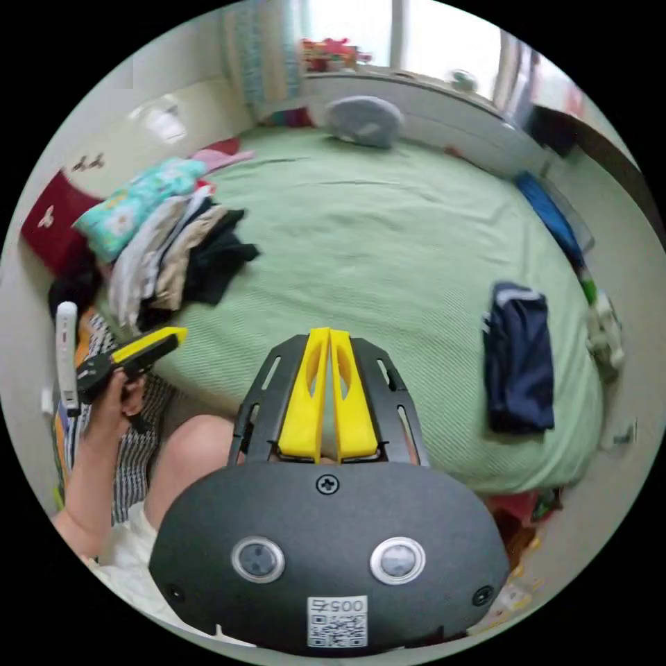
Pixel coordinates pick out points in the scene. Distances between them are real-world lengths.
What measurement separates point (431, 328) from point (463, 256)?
0.24 m

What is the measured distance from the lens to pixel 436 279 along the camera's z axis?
1.219 feet

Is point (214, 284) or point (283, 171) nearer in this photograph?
point (214, 284)

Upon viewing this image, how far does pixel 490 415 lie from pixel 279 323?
0.43 metres

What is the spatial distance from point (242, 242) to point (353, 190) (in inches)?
14.69

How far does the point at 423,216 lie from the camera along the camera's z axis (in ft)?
1.48

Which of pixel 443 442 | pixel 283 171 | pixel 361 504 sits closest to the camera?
pixel 361 504

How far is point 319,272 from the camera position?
38.8cm

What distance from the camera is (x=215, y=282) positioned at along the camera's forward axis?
0.38 meters

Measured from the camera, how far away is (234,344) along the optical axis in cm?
34.6

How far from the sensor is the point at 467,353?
31.3 cm

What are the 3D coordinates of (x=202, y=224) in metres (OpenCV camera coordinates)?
(-0.336, -0.284, 0.371)

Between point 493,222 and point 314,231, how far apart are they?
63.0cm

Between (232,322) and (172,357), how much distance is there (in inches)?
7.19

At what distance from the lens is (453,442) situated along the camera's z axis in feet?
0.87

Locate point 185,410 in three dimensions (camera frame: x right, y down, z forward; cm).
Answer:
(-71.9, 35.1, 72.3)

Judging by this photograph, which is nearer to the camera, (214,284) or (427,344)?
(427,344)

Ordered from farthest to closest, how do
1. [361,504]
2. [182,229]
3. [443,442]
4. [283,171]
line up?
[283,171] → [182,229] → [443,442] → [361,504]

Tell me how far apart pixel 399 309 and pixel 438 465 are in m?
0.29

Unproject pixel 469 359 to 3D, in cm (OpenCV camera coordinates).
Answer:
(25.1, 4.2, 31.0)

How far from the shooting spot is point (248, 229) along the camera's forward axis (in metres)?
0.44

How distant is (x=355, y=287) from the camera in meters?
0.37

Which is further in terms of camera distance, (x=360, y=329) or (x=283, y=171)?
(x=283, y=171)
